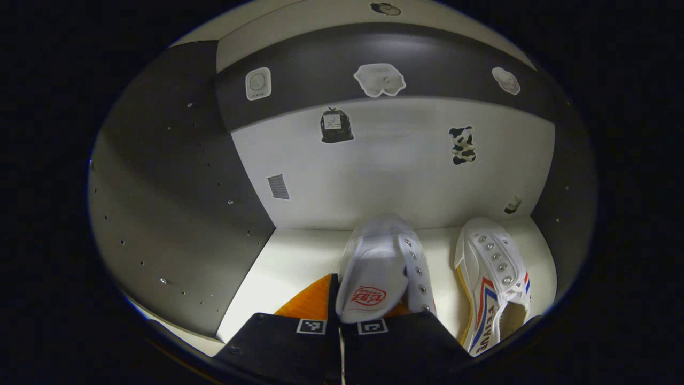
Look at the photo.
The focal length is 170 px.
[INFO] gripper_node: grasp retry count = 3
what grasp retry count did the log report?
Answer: 3 retries
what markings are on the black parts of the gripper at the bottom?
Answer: Each one has a small square black-and-white fiducial-style tag.
Find the depth of the point at <364, 146>. In centimeters, please.
Answer: 17.9
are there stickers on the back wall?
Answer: Yes, several.
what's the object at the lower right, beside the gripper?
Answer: It's a white lace-up sneaker.
In this photo, does the point at <291, 262> lie less than 20 cm from the point the shot was taken from?
Answer: No.
